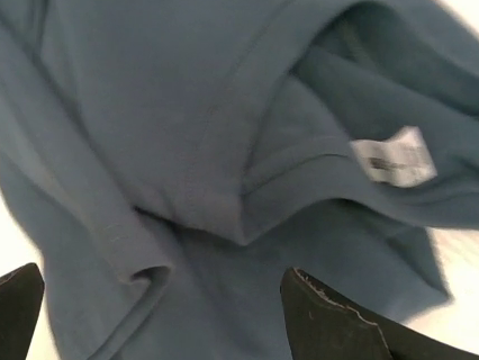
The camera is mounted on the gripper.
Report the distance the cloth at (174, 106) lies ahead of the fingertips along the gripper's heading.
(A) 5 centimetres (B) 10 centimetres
B
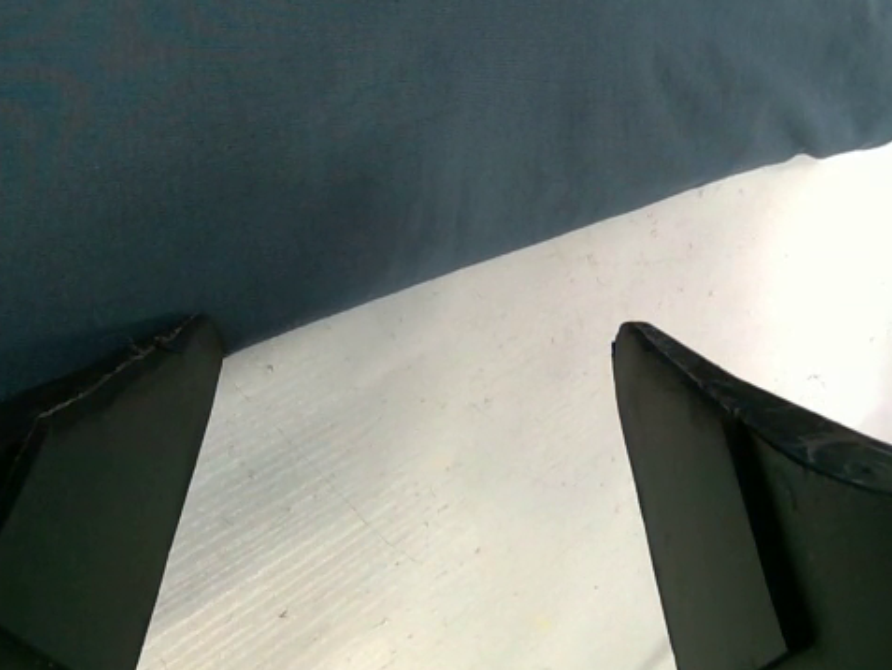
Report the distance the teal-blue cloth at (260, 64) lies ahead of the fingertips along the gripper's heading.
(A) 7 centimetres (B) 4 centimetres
B
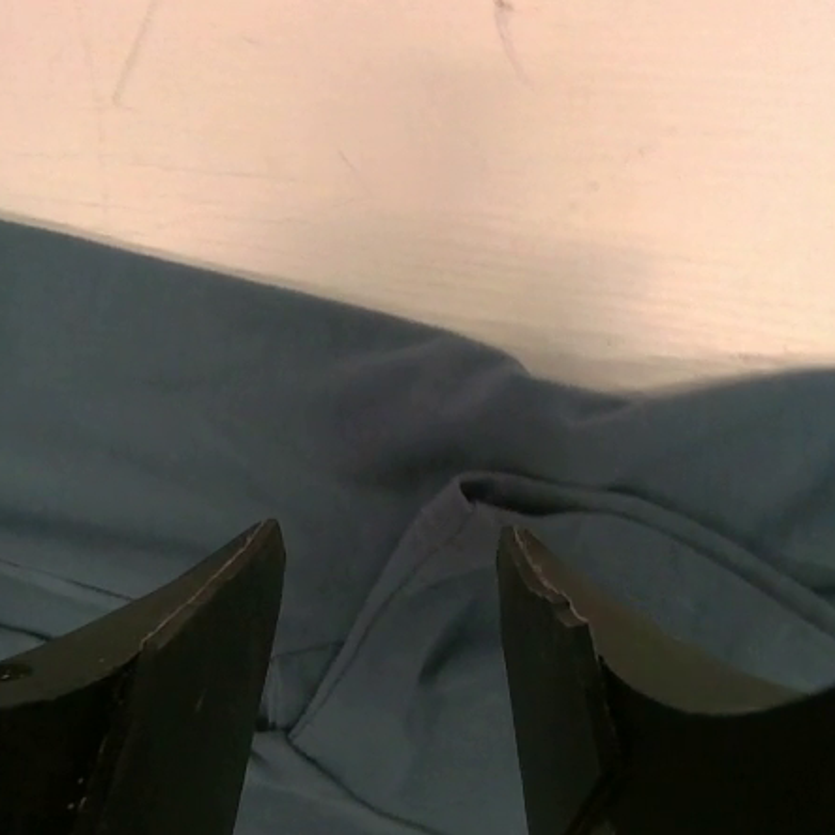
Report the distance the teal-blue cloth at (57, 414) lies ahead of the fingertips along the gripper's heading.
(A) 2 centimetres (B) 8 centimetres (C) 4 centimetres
B
